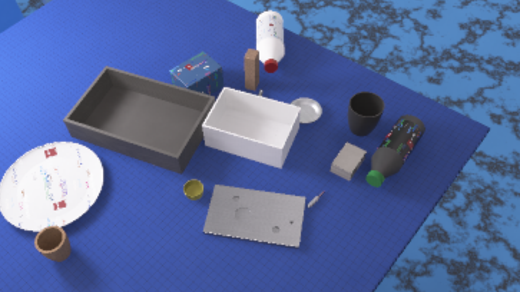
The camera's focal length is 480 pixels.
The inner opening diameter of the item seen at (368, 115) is 2.4 inches.
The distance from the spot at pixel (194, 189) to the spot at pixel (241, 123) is 7.3 inches.
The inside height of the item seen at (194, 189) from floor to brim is 0.5 inches.
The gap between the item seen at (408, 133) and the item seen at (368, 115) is 1.1 inches.
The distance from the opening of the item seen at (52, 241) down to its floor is 2.0 inches.
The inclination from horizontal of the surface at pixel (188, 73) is 1 degree.
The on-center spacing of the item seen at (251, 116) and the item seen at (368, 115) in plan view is 8.7 inches.
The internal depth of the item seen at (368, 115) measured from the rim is 2.7 inches.
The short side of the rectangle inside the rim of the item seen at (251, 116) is 4.1 inches.
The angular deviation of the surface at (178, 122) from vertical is 90 degrees.
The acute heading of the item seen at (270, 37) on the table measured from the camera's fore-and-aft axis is 0 degrees.
